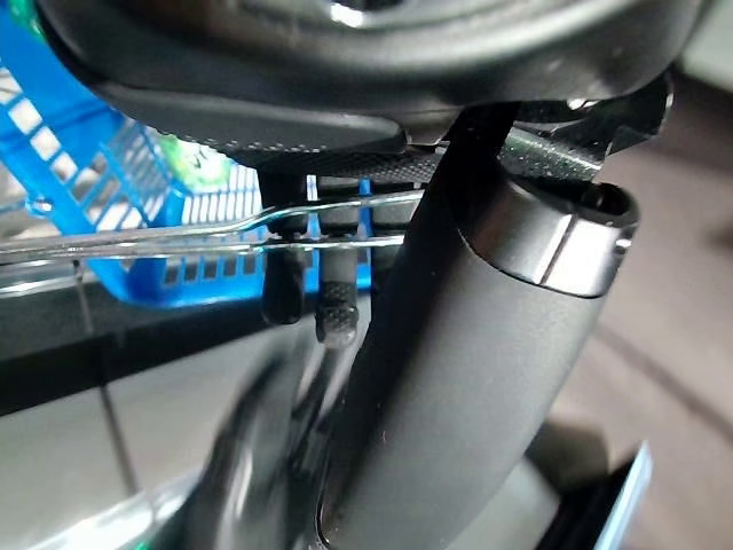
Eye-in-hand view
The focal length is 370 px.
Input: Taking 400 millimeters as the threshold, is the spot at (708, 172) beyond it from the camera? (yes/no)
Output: yes
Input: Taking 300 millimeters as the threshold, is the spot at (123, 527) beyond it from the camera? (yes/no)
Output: yes
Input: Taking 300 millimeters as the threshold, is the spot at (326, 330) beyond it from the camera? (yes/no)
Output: no
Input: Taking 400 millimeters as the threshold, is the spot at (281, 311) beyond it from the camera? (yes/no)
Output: no
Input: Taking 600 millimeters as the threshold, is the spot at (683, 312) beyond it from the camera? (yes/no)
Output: yes
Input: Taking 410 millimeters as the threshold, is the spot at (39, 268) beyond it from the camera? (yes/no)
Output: yes
